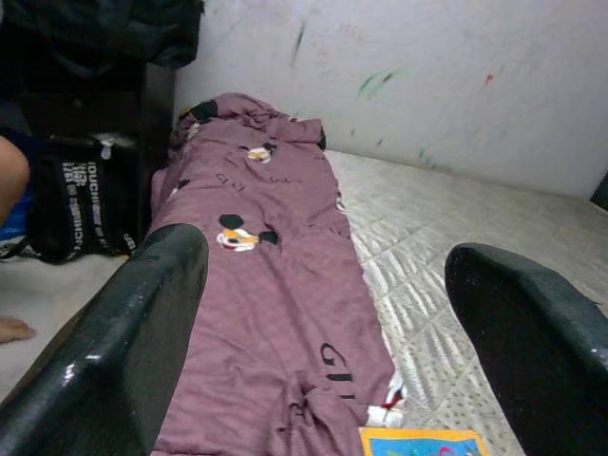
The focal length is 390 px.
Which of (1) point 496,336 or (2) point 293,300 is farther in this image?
(2) point 293,300

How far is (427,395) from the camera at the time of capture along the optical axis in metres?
0.57

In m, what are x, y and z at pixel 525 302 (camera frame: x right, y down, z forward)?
(0.040, 0.014, 0.070)

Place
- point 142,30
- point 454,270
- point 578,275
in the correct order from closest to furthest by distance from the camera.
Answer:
1. point 454,270
2. point 142,30
3. point 578,275

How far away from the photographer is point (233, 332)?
0.56m

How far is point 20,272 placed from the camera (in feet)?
3.60

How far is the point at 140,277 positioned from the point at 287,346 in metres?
0.52

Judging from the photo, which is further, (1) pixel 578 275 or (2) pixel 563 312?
(1) pixel 578 275

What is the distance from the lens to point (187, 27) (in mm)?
953

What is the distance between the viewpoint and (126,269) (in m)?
0.07

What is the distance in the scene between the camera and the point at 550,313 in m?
0.06

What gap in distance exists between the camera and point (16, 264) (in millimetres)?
1118

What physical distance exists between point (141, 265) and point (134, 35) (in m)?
1.00

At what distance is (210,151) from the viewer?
108.8cm

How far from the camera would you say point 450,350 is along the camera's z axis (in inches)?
26.21

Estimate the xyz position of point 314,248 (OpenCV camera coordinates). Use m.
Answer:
(0.018, 0.044, 0.791)

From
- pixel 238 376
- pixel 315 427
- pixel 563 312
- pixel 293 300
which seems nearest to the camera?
pixel 563 312

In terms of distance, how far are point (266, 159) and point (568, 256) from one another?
0.94 m

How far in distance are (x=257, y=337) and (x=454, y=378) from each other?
32.1cm

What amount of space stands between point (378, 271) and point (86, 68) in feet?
2.71

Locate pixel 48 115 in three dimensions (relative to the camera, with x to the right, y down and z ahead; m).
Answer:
(-0.655, -0.285, 0.983)

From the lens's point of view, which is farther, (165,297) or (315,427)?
(315,427)

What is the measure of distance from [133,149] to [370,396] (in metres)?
0.93
